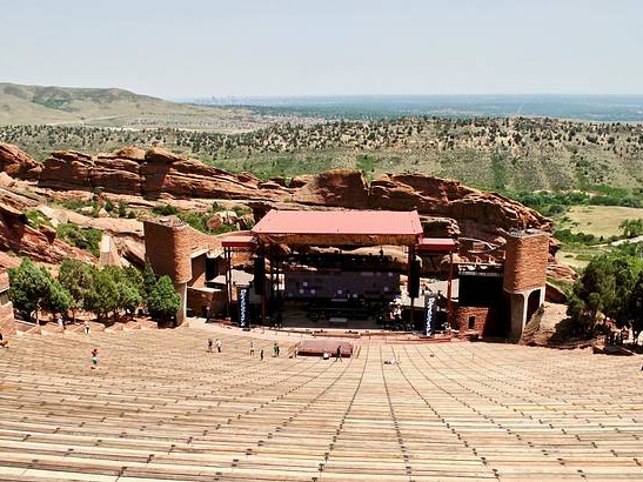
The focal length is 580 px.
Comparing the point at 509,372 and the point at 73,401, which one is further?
the point at 509,372

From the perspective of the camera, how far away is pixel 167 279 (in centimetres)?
3954

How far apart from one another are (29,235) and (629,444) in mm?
40239

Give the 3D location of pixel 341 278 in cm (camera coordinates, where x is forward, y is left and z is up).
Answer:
(4562, -156, -289)

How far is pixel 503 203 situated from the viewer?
5345 centimetres

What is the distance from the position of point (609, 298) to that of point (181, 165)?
165 ft

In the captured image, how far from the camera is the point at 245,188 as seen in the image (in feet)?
228

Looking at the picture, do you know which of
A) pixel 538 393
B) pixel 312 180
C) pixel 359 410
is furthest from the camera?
pixel 312 180

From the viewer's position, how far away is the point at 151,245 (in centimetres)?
4232

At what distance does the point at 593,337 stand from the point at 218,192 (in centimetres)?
4586

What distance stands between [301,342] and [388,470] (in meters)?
26.6

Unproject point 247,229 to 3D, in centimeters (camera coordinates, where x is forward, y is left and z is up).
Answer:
(6198, 788, 119)

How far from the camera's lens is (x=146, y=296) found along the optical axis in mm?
38793

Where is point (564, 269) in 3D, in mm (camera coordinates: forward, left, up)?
(49324, -20597, -2434)

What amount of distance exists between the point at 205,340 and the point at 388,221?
16.3 metres

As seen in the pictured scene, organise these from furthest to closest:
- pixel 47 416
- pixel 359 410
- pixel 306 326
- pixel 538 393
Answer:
pixel 306 326
pixel 538 393
pixel 359 410
pixel 47 416

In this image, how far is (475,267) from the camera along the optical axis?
4283cm

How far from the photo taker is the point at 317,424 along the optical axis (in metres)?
13.5

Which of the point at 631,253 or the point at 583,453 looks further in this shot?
the point at 631,253

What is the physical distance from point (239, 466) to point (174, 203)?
197 ft

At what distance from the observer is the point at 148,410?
14559 millimetres

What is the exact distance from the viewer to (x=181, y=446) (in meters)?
11.0

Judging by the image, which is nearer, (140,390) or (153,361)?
(140,390)
